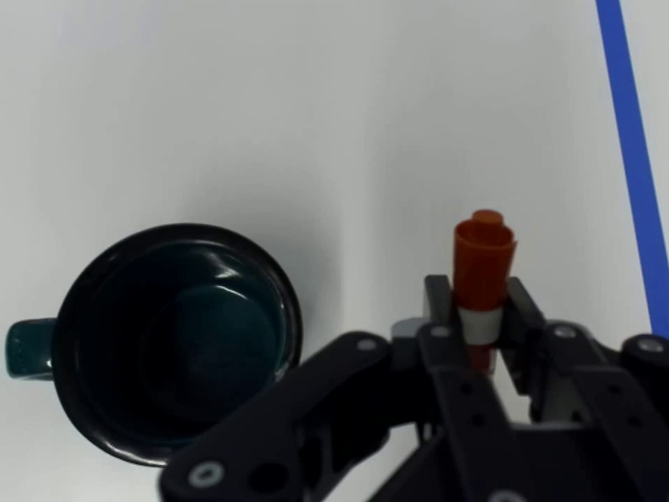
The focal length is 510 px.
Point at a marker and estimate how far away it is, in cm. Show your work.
Location: (483, 268)
Edges: (453, 289), (506, 292)
Apparent span = sqrt((506 - 453)^2 + (292 - 289)^2) = 53 px
Actual span ≈ 1.6 cm
Distance from the camera = focal length * actual span / apparent span = 510 * 1.6 / 53 = 15.4 cm
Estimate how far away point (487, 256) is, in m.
0.147
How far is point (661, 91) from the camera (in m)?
0.427
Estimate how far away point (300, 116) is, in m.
0.363
